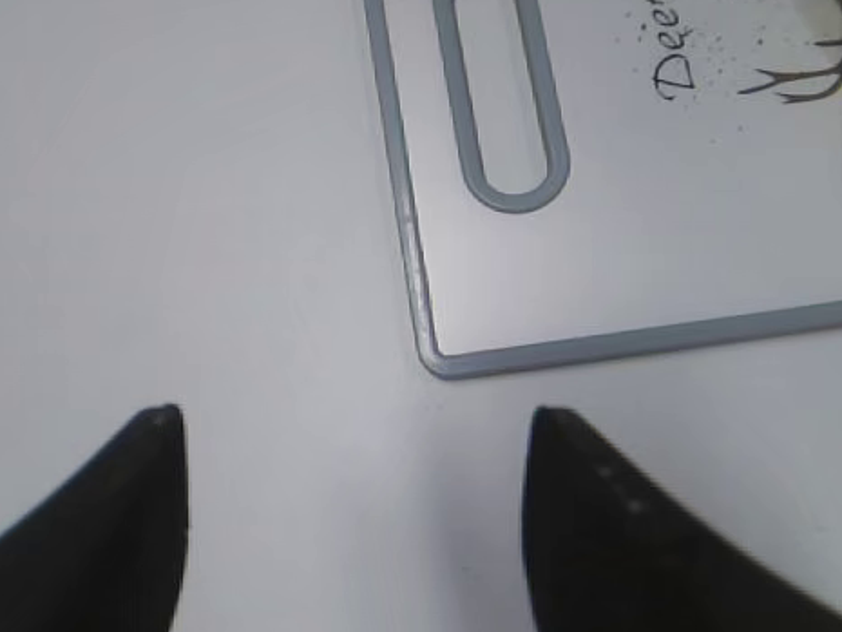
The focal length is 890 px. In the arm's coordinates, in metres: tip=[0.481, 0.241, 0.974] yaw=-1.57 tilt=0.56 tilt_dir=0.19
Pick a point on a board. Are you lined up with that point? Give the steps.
Board: pixel (623, 191)
Spot straight below the gripper: (409, 430)
Offset right in the picture: about 0.081 m
Offset up in the picture: about 0.089 m
Picture right, in the arm's axes = (cos(yaw), sin(yaw)) = (cos(-1.57), sin(-1.57)) = (0.001, -1.000)
Picture up, in the arm's axes = (-sin(yaw), cos(yaw)) = (1.000, 0.001)
Move = offset right * picture right + offset up * picture up = 0.081 * (0.001, -1.000) + 0.089 * (1.000, 0.001) = (0.089, -0.081) m
New position = tip + move = (0.481, 0.241) + (0.089, -0.081) = (0.570, 0.160) m
Distance to move = sqrt(0.089^2 + (-0.081)^2) = 0.120 m
Lined up (within 0.02 m)? 0.120 >= 0.02, so no
